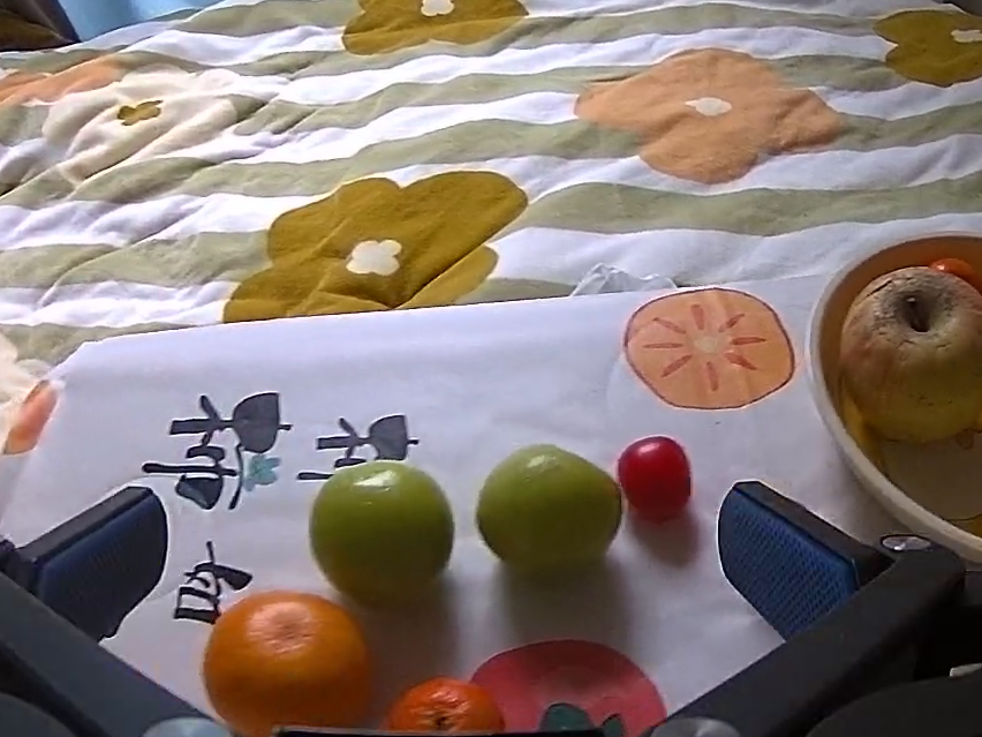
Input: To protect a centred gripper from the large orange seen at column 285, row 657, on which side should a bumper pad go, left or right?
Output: left
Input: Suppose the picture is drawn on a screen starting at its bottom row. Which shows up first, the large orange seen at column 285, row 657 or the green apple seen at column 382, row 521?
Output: the large orange
